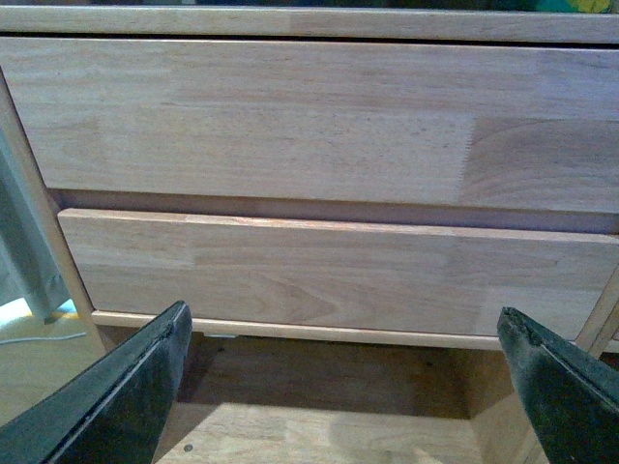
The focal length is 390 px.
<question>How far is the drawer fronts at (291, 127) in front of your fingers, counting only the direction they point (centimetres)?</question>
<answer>About 24.2 cm</answer>
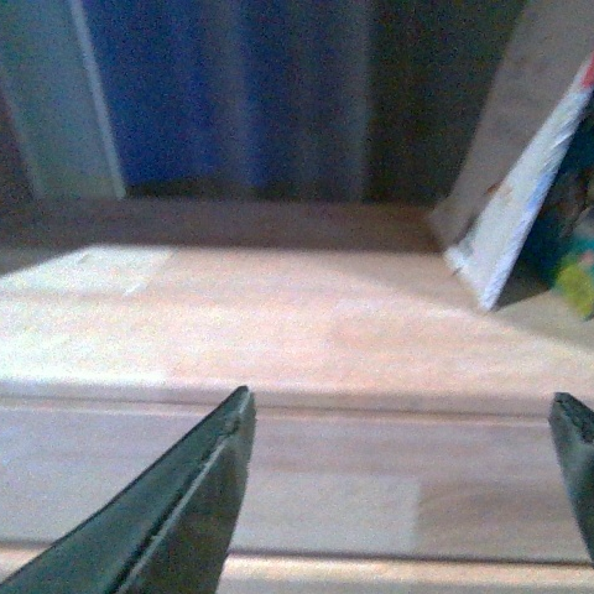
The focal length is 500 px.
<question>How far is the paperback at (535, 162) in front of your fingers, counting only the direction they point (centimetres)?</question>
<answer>About 22.8 cm</answer>
